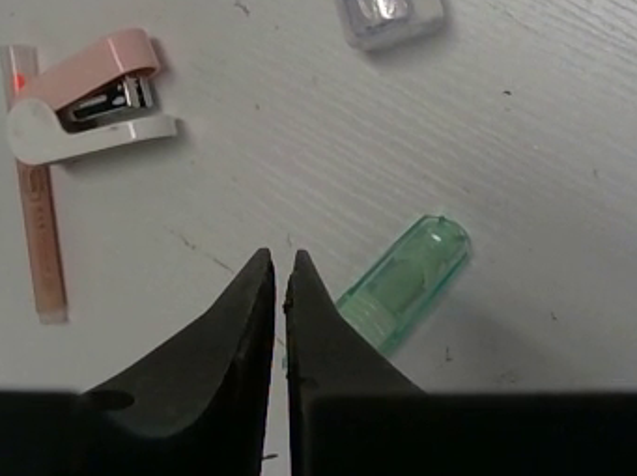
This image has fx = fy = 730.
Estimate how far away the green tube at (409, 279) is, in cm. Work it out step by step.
Actual size ≈ 2.4 cm
Endpoints: (384, 254), (433, 303)
Size in pixels = sqrt((433 - 384)^2 + (303 - 254)^2) = 69 px
Distance = focal length * actual size / size in pixels = 730 * 2.4 / 69 = 25.4 cm
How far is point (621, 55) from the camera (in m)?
0.226
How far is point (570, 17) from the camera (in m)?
0.230
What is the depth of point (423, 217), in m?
0.254
